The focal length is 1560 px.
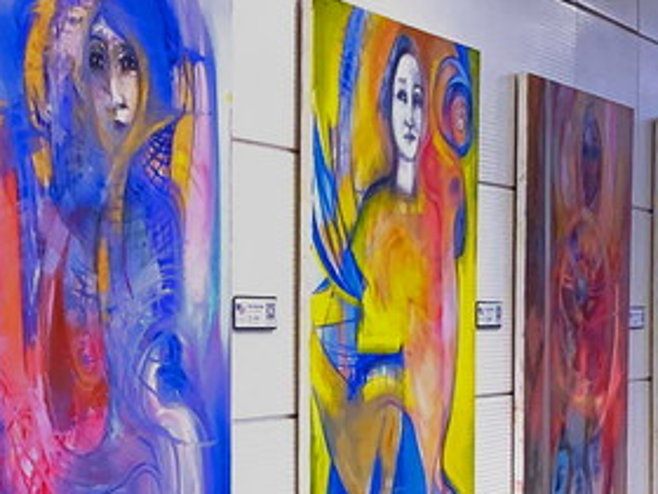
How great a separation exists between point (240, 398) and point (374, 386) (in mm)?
666

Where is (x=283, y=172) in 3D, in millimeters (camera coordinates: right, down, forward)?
(-123, -195, 4136)

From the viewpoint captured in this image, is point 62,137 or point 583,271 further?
point 583,271

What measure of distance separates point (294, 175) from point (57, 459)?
1.25 meters

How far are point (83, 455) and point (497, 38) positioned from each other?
8.81ft

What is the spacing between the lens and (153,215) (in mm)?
3539

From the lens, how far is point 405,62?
4.71 meters

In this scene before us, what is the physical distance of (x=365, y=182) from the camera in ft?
14.7

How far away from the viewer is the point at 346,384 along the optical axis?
4.35m

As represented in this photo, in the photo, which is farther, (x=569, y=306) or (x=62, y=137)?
(x=569, y=306)

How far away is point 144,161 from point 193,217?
23 centimetres

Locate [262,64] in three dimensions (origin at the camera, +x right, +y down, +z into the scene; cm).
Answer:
(-18, -47, 405)

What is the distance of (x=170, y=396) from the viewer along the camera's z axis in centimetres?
358

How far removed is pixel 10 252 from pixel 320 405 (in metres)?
1.35

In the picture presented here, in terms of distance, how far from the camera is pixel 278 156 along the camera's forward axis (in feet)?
13.5

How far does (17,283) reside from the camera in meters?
3.13

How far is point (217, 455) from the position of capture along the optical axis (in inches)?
148

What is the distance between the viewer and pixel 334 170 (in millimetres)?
4309

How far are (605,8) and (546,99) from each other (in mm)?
938

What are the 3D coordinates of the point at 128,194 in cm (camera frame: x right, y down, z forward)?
(-45, -12, 346)
